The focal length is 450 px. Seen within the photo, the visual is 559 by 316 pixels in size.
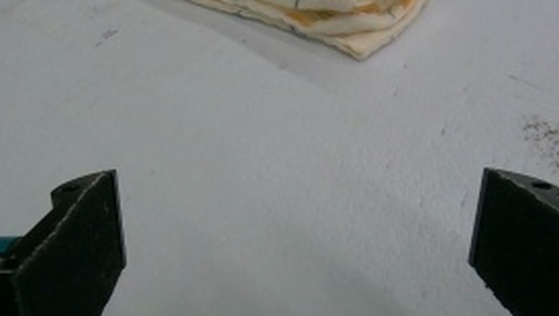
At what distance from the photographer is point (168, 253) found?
0.504 feet

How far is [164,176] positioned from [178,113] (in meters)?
0.036

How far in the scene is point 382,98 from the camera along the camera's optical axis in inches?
7.51

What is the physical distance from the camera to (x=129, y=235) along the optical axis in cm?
16.1

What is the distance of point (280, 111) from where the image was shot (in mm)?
194

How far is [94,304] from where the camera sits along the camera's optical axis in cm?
8.2

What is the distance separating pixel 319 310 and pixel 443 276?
4.0 cm

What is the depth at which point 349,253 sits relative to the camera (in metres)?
0.146

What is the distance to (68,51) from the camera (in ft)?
0.805

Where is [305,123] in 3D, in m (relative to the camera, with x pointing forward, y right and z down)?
(0.187, 0.010, -0.014)

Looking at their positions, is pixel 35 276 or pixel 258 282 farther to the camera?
pixel 258 282

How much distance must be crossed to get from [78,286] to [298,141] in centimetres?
11.6

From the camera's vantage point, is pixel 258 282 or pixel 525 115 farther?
pixel 525 115

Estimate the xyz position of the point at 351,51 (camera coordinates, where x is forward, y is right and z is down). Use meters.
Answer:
(0.208, 0.033, -0.048)

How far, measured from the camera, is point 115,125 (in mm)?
201

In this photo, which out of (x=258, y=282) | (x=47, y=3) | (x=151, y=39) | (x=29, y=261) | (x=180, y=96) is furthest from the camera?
(x=47, y=3)

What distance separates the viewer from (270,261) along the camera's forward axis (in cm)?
14.7

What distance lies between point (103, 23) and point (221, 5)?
74 millimetres

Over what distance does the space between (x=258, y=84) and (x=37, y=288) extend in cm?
15.4

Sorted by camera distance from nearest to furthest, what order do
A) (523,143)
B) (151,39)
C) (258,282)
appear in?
(258,282)
(523,143)
(151,39)

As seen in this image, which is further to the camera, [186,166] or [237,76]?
[237,76]

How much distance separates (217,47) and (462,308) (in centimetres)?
16.5

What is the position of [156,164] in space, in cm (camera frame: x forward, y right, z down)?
(18.2, -5.2, 0.3)
